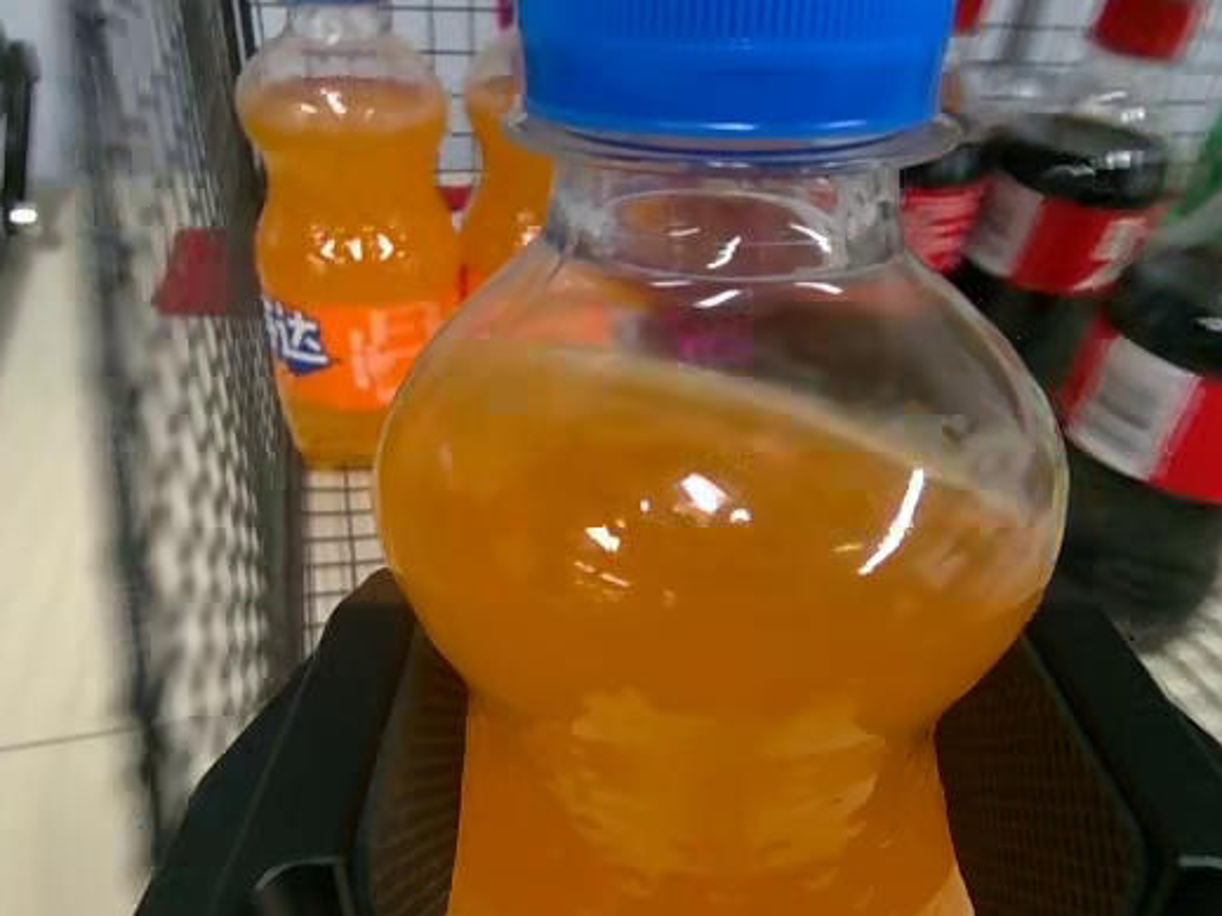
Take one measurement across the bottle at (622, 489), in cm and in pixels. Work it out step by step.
Physical size ≈ 5.5 cm
Endpoints: (377, 489), (1065, 489)
Apparent size = 1065 − 377 = 688 px
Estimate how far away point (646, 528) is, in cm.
6.5
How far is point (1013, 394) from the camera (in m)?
0.073
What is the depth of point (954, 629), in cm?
6.7
